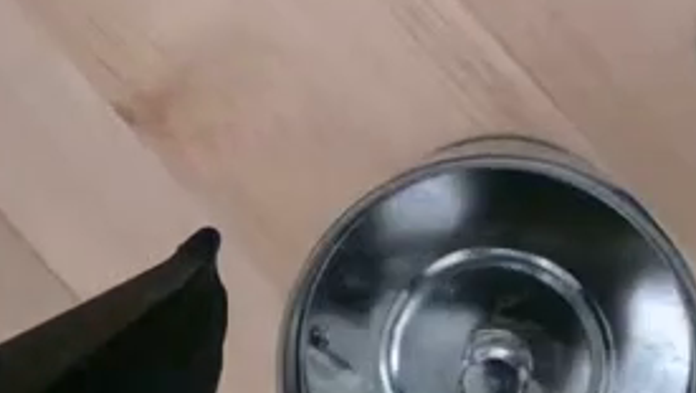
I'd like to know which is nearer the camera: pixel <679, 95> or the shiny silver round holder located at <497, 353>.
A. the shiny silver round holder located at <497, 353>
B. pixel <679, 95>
A.
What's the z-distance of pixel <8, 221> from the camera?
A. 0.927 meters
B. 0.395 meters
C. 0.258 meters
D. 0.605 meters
C.
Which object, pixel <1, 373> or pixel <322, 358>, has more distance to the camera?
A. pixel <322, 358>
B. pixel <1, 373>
A.
